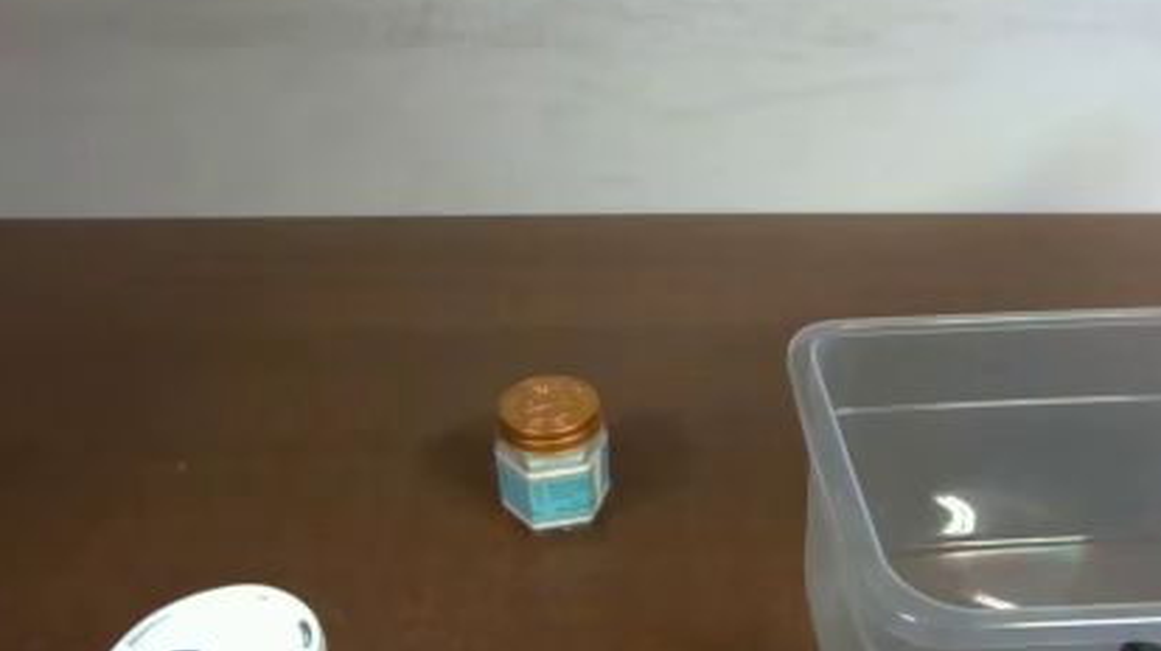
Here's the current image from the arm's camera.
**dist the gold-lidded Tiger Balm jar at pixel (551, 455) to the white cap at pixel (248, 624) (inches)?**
Approx. 7.1 in.

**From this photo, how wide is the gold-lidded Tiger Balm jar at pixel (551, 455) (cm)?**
Approx. 4.1 cm.

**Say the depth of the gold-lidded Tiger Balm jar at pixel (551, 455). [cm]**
Approx. 34.0 cm.

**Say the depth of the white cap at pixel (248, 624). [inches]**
Approx. 6.4 in.

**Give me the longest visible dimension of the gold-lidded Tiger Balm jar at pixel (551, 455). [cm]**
Approx. 5.9 cm.

